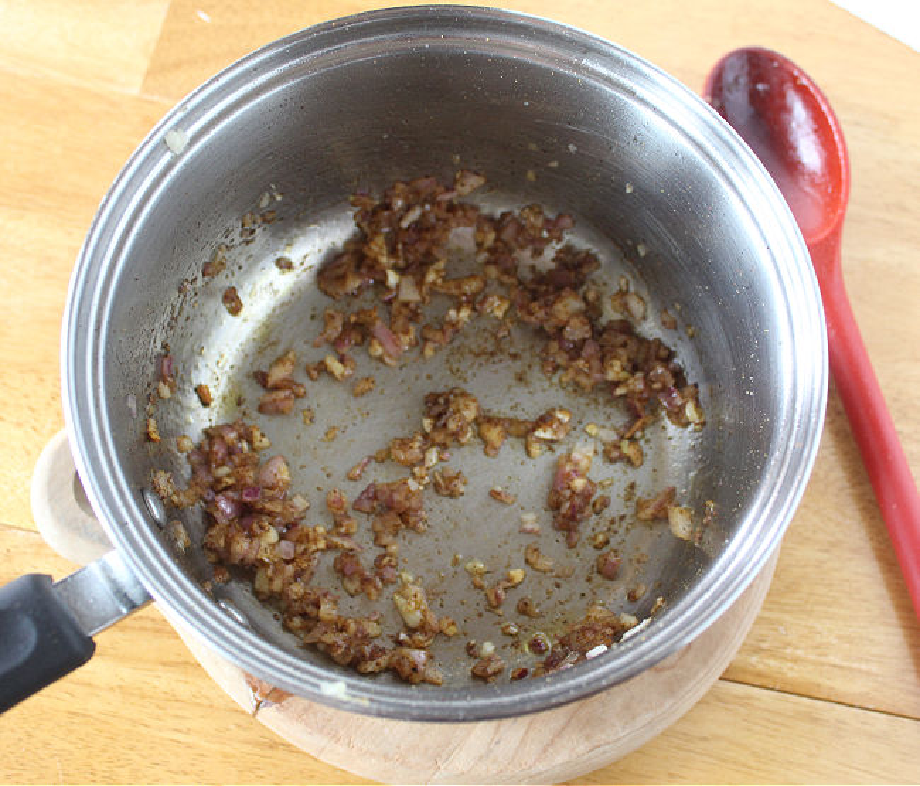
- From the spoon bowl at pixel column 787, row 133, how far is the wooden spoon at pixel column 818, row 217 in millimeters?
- 34mm
